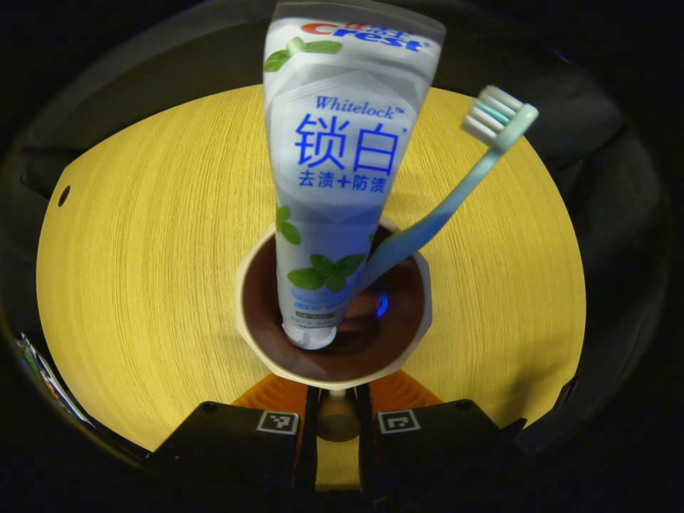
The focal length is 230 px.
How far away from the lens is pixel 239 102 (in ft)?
0.881

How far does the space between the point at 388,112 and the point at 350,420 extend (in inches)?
4.91

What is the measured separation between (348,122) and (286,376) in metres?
0.113

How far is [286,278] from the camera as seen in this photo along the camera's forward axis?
85 millimetres

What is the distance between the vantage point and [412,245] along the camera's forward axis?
0.092 meters

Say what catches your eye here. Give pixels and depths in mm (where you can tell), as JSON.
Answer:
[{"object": "cup", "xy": [333, 370], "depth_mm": 101}, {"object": "toothbrush", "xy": [449, 207]}, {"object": "toothpaste", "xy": [343, 164], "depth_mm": 58}]

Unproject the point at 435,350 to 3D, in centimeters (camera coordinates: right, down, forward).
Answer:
(10.2, 11.5, 21.3)

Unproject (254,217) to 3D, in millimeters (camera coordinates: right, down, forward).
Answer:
(-94, -47, 228)

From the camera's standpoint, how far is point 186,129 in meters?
0.248

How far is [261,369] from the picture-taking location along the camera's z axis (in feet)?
0.630

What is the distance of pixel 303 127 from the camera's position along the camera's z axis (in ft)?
0.167

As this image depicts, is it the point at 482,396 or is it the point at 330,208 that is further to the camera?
the point at 482,396

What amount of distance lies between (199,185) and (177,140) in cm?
13.7

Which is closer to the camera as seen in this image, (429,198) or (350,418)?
(350,418)

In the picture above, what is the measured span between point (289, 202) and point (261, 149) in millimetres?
246

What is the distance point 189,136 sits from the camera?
0.805 feet

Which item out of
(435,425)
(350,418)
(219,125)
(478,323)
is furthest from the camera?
(219,125)

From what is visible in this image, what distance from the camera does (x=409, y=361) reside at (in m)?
0.208
